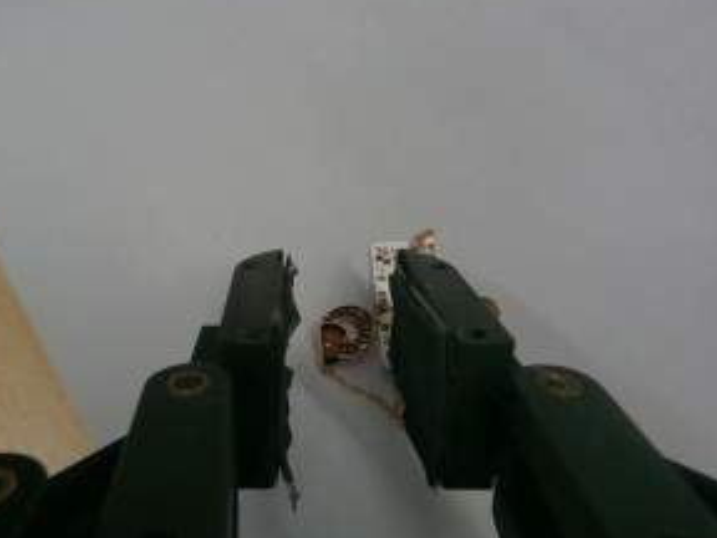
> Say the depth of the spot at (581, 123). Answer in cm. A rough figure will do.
About 14cm.
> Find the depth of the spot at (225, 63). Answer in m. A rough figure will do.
About 0.15m.
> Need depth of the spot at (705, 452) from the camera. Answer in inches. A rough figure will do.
About 5in.
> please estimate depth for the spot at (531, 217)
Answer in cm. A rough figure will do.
About 13cm.
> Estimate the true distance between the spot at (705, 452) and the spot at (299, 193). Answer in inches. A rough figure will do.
About 4in.
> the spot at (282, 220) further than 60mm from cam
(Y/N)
Y.
